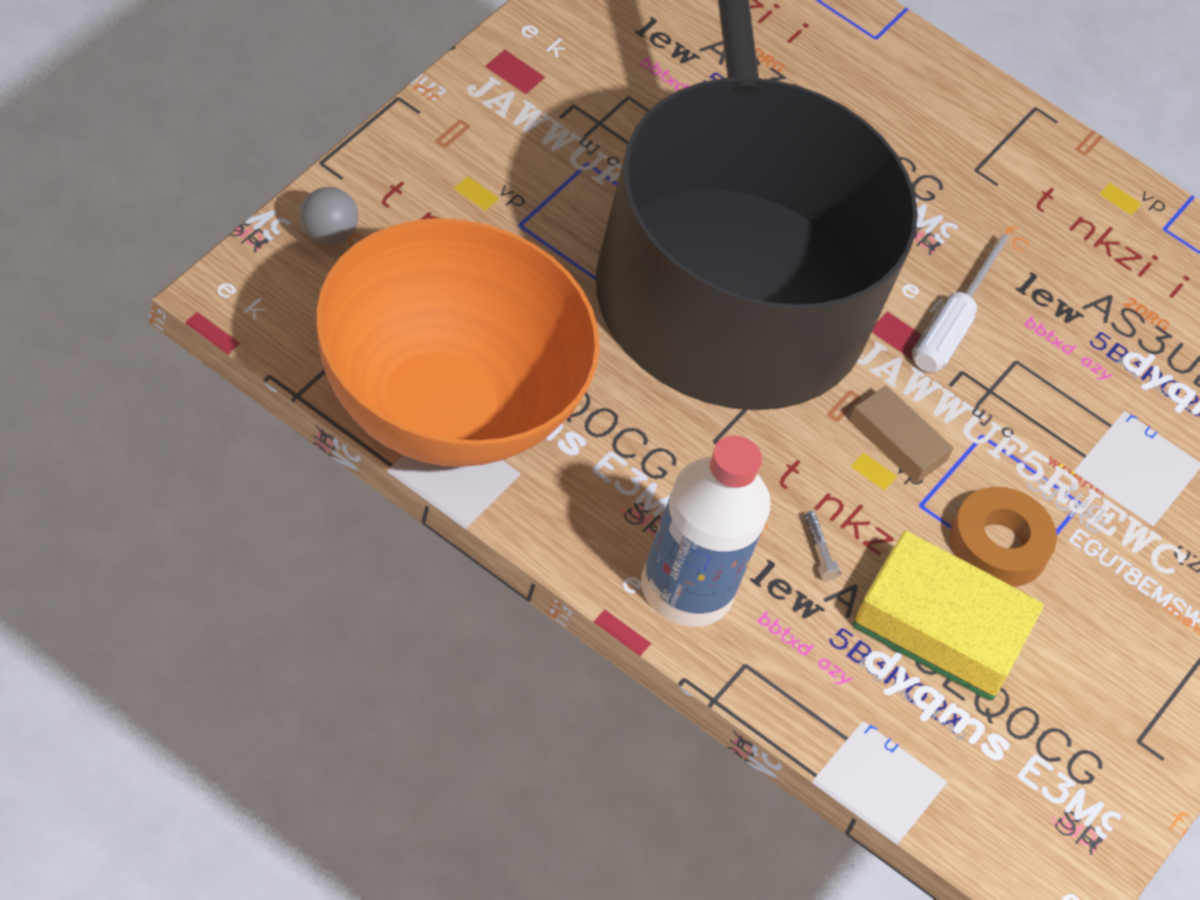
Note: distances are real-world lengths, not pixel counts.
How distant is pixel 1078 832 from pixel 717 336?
0.394 m

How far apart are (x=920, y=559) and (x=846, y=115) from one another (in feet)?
1.053

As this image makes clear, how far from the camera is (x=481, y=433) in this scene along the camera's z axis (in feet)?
6.719

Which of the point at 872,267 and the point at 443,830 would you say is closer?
the point at 872,267

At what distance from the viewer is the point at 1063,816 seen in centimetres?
196.4

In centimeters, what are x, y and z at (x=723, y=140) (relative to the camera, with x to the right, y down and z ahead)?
(8.6, -21.5, 217.3)

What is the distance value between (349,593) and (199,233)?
1.345ft

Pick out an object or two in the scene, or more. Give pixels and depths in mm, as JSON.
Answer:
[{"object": "bolt", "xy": [827, 564], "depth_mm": 2029}]

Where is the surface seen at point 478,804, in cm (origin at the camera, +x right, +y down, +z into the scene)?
(-10.0, 29.3, 258.7)

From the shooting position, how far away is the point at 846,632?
6.613 ft

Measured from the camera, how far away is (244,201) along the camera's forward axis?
291.8 cm

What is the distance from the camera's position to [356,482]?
275.4 centimetres

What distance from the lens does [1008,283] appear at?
7.285ft

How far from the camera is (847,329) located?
2.064 metres

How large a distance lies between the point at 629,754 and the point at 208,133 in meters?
0.751

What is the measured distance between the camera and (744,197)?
221.5cm

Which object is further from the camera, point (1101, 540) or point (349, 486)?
point (349, 486)

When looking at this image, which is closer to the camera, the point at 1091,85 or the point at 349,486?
the point at 349,486
